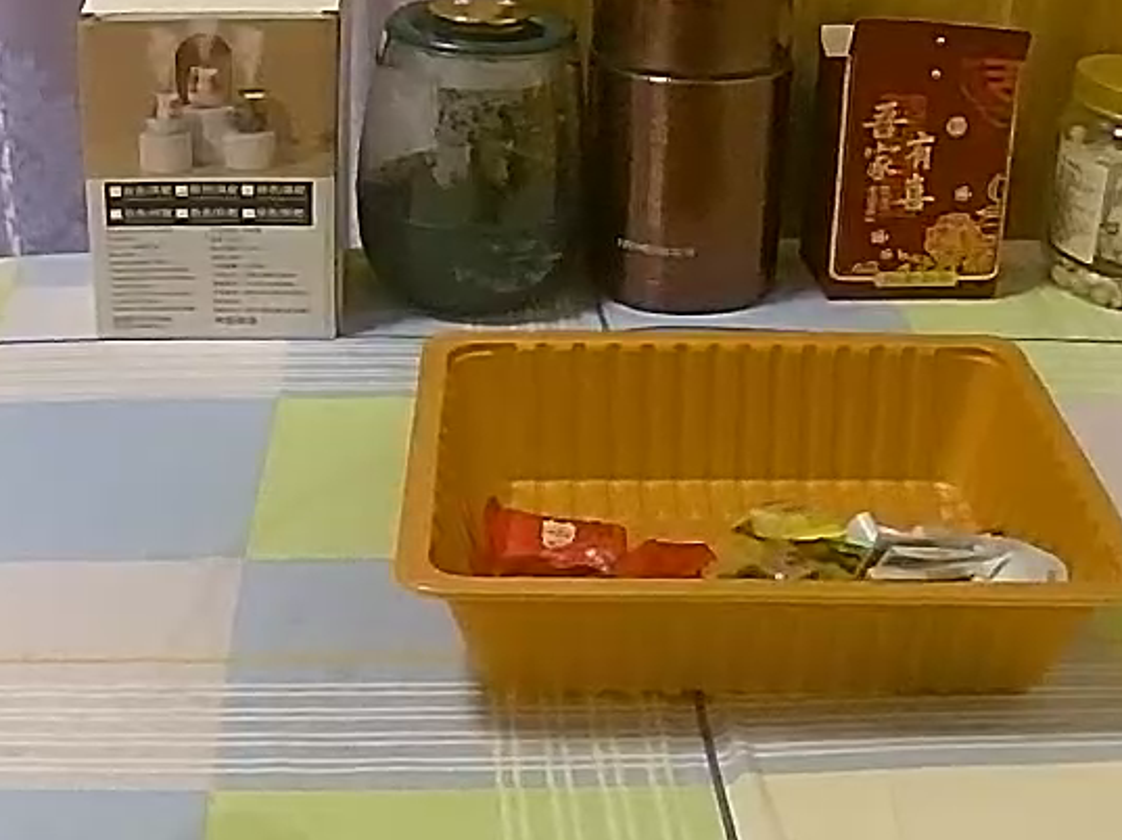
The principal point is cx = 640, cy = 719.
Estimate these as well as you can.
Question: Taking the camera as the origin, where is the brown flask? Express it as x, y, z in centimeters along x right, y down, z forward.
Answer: [5.9, -27.1, 81.2]

